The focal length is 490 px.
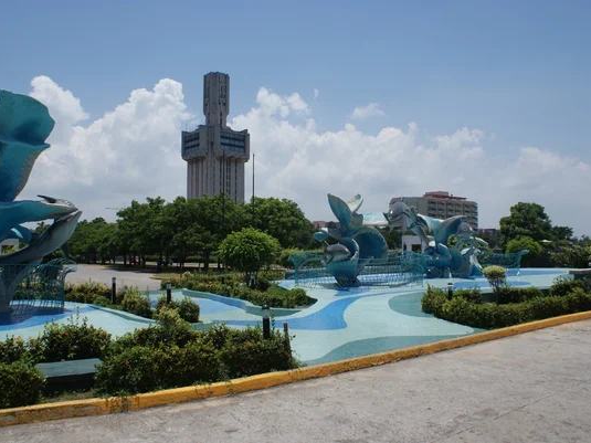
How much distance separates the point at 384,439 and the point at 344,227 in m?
17.2

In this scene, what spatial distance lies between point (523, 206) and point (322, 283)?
42160 millimetres

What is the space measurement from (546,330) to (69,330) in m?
10.9

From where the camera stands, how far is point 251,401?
22.9ft

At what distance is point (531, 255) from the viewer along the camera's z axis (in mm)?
42270

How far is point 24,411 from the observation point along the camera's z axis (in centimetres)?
609

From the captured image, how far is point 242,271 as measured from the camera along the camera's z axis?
75.1 ft

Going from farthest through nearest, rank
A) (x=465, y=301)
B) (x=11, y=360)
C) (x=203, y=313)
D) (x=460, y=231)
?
(x=460, y=231), (x=203, y=313), (x=465, y=301), (x=11, y=360)

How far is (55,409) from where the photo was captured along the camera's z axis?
624cm

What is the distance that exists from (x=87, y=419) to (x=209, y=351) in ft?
6.31

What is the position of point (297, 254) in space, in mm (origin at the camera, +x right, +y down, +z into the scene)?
(102, 1549, 23095)

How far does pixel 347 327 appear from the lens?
13.0m

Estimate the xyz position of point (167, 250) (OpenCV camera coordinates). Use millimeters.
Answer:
(-12235, 2746, 47150)

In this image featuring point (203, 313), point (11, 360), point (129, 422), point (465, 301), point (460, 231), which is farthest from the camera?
point (460, 231)

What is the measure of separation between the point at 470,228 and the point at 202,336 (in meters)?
22.5

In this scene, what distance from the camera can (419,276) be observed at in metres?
23.0

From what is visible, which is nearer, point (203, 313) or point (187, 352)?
point (187, 352)

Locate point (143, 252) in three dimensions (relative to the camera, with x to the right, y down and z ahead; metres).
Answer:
(-15.27, 3.10, 49.45)

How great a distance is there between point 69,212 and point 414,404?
11400mm

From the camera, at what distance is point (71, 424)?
604 cm

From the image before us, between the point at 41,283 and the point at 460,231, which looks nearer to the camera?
the point at 41,283

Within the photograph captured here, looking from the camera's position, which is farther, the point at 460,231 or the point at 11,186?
the point at 460,231

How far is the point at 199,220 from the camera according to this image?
48448mm
